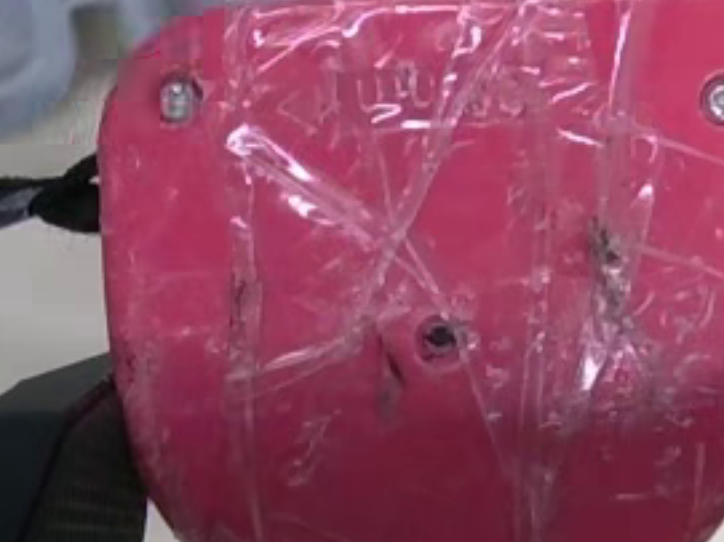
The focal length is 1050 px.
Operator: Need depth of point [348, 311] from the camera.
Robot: 87 mm.
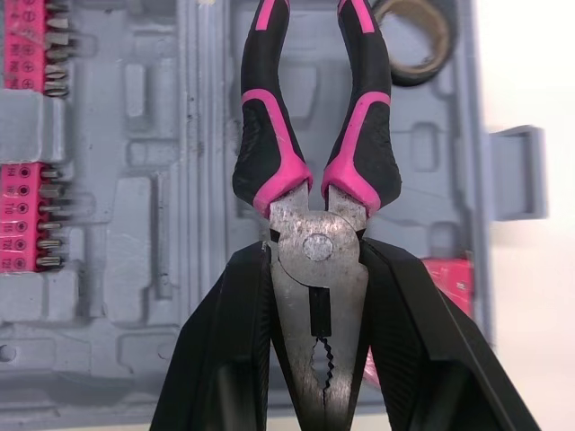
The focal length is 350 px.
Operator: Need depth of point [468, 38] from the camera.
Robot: 156 mm.
